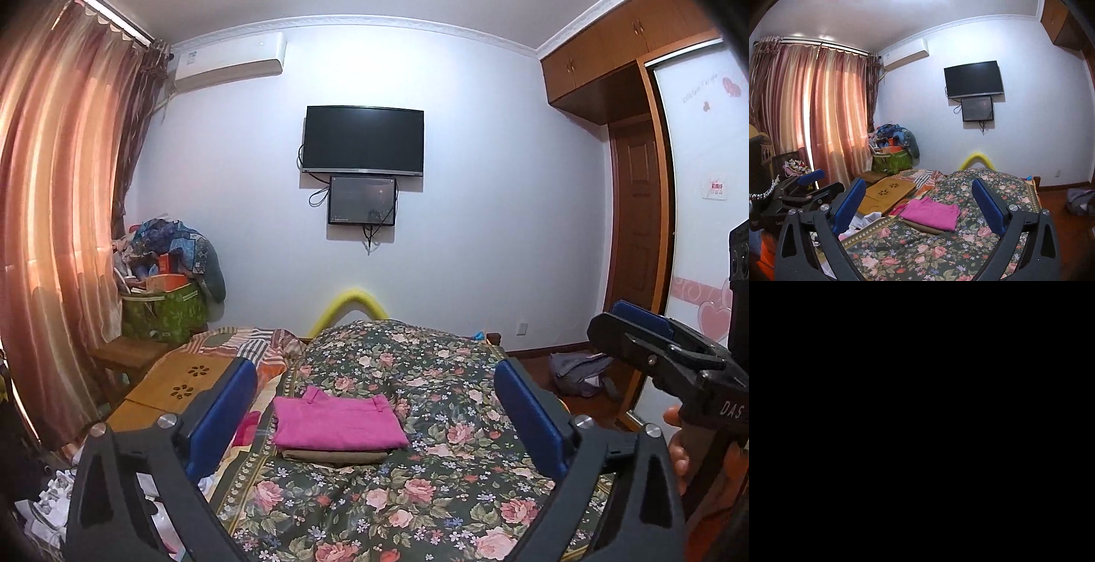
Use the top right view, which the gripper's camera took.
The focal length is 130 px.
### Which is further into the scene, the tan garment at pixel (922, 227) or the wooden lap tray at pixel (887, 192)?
The wooden lap tray, by depth.

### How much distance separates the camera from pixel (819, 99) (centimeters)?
That's 135.4 centimeters.

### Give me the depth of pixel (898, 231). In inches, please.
About 17.8 inches from the camera.

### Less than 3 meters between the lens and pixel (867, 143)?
Yes.

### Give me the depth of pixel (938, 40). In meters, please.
Somewhere near 1.567 meters.

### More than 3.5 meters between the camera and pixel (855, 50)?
No.

